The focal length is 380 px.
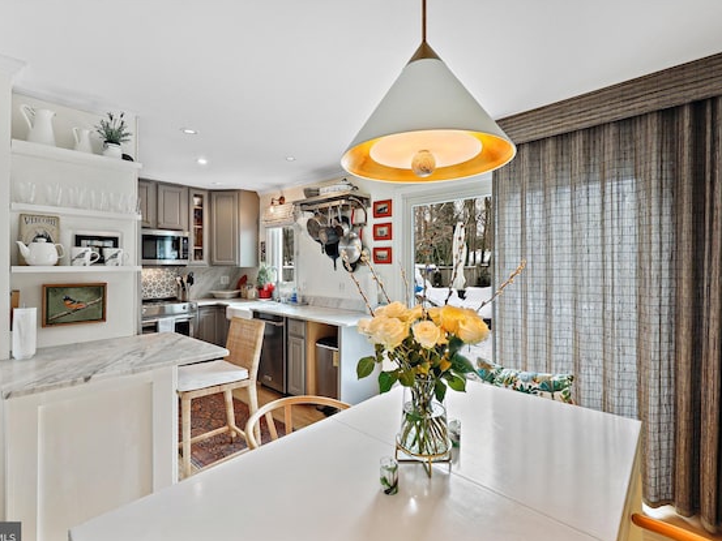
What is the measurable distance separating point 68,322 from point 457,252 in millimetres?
2294

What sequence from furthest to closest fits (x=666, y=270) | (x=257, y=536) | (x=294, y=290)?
(x=294, y=290)
(x=666, y=270)
(x=257, y=536)

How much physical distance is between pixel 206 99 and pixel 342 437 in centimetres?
213

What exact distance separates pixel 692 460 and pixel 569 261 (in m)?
1.24

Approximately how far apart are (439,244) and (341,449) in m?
2.47

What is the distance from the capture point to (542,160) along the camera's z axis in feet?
8.42

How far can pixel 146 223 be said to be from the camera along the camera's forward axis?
14.3ft

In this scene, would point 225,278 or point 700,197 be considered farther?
point 225,278

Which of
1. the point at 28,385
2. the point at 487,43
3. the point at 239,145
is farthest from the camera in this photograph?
the point at 239,145

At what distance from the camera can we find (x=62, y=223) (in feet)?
7.01

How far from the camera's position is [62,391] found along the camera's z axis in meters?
1.54

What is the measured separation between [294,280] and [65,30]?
338 centimetres

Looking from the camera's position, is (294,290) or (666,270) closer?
(666,270)

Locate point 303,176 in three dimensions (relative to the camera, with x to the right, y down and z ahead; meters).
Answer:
(-0.66, -1.08, 4.31)

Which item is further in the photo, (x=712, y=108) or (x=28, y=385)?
(x=712, y=108)

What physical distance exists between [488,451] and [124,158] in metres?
2.57

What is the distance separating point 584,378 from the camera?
7.86 ft

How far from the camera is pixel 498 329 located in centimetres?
276

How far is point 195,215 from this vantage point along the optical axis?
493cm

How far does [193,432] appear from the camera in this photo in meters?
2.98

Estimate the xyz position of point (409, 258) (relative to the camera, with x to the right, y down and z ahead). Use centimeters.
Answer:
(46, -11, 360)

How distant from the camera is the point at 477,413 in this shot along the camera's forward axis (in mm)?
1536

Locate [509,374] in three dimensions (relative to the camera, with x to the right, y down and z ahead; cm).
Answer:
(78, 55, 201)
